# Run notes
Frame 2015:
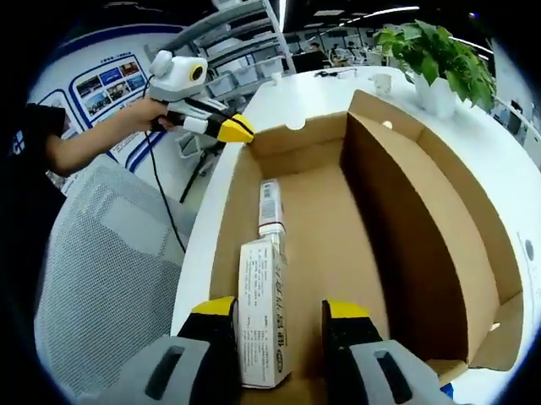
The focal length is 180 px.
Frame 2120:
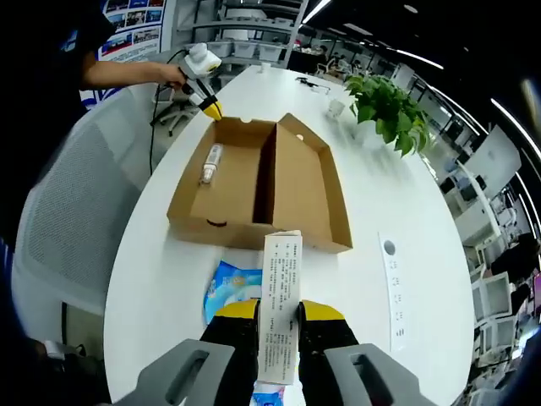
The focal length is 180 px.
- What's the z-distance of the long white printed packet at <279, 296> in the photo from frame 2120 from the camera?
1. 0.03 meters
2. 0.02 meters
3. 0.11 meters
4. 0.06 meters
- 3
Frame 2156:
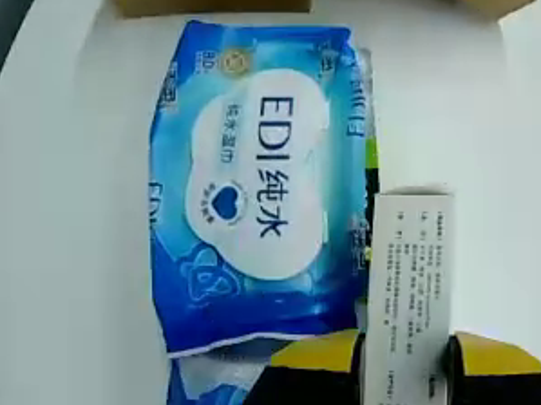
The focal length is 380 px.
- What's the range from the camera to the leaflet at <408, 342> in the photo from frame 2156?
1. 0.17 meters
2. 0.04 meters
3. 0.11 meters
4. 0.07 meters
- 3
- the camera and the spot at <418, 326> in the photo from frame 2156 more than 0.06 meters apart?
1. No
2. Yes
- 2
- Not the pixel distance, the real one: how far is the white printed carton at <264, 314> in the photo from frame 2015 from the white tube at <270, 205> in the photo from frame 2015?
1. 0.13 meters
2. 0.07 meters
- 1
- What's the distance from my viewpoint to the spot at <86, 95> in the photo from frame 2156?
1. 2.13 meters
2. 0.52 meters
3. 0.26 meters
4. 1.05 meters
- 3
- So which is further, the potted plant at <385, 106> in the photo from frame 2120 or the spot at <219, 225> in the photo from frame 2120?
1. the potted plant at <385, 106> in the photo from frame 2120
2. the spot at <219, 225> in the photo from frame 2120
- 1
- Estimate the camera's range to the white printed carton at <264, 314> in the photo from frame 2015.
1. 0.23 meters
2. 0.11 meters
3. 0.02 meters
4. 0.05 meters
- 2
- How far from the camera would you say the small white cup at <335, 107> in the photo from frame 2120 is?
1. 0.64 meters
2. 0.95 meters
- 1
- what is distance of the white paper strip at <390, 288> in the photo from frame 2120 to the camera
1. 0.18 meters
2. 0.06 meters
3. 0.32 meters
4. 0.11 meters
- 3
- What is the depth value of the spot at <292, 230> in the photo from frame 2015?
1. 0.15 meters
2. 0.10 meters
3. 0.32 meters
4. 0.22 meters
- 4
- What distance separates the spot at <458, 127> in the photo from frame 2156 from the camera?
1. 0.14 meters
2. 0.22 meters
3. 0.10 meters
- 2
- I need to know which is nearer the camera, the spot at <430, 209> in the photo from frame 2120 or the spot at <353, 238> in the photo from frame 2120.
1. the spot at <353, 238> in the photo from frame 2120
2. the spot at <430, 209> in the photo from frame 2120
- 1
